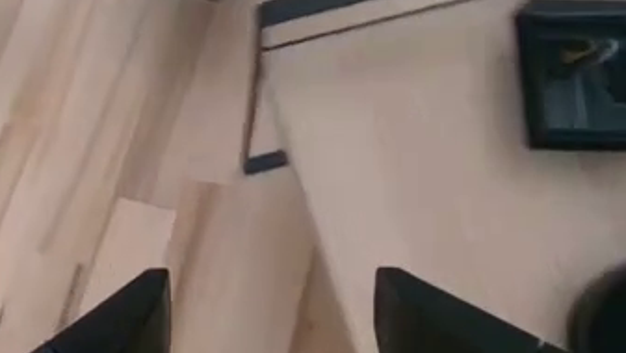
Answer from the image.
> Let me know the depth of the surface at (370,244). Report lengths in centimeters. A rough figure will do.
About 25 centimeters.
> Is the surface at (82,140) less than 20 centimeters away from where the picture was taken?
No.
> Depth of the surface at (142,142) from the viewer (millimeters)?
About 409 millimeters.
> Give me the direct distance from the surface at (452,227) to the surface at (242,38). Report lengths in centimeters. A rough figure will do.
About 25 centimeters.
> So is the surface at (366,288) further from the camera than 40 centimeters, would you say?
No.
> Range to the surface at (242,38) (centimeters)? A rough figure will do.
About 44 centimeters.
